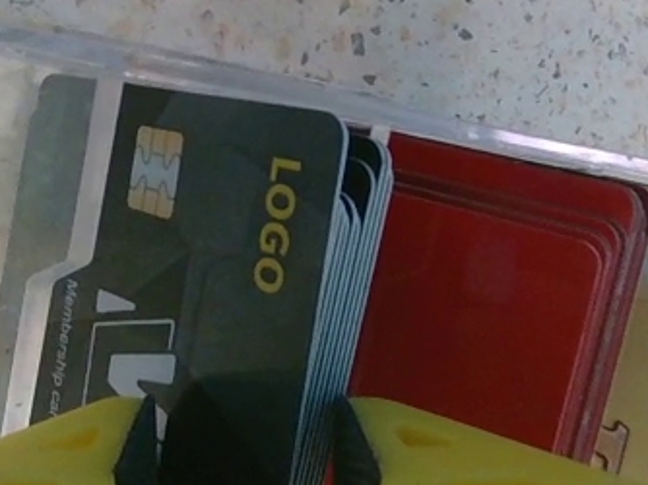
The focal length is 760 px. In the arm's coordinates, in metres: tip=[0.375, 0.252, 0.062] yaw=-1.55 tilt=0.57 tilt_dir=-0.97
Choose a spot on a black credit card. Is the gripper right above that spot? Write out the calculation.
Black credit card: pixel (193, 262)
Going straight down, the gripper lands at: (245, 435)
Gap right in the image ≈ -0.005 m
Gap up in the image ≈ 0.021 m
Image right, in the arm's axes = (cos(yaw), sin(yaw)) = (cos(-1.55), sin(-1.55)) = (0.021, -1.000)
Image up, in the arm's axes = (-sin(yaw), cos(yaw)) = (1.000, 0.021)
Move = gap right · image right + gap up · image up = -0.005 · (0.021, -1.000) + 0.021 · (1.000, 0.021) = (0.021, 0.005) m
Target = tip + move = (0.375, 0.252) + (0.021, 0.005) = (0.396, 0.257) m
Length of the move = √(0.021² + 0.005²) = 0.022 m
Lined up (within 0.02 m)? 0.022 ≥ 0.02, so no
